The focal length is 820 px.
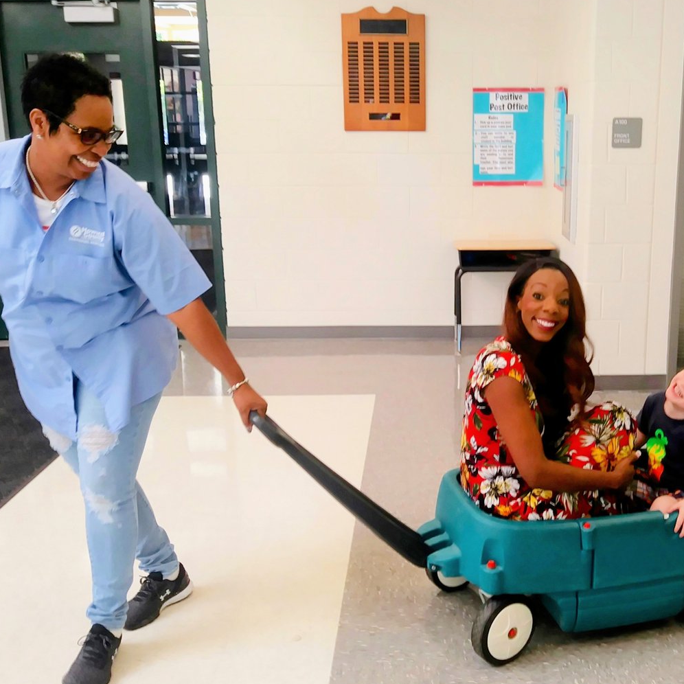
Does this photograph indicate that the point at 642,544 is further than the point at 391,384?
No

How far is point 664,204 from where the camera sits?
12.2 ft

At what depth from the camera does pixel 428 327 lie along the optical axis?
503 centimetres

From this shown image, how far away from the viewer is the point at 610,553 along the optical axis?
1916mm

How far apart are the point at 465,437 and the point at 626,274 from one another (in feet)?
6.80

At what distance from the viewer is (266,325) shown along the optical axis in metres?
5.05

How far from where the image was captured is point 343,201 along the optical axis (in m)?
4.85

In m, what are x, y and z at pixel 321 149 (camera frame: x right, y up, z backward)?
(-0.12, 1.12, -4.79)

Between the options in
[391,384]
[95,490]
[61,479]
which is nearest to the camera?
[95,490]

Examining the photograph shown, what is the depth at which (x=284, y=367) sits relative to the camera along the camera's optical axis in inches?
178

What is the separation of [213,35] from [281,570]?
3.32 m

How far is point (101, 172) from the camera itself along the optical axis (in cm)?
186

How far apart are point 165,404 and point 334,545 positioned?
5.24ft

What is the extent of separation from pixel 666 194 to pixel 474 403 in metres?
2.21

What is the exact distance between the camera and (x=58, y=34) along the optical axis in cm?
475

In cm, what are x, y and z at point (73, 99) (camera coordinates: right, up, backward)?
(-56, 51, -171)

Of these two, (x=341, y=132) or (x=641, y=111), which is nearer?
(x=641, y=111)

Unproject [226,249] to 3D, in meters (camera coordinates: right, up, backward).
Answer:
(-0.70, 0.56, -4.95)

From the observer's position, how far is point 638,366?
3.90 m

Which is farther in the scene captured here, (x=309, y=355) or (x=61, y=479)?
(x=309, y=355)

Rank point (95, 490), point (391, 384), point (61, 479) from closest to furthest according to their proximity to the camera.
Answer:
point (95, 490), point (61, 479), point (391, 384)

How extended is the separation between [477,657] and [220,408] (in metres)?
2.09

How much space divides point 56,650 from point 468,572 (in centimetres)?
105
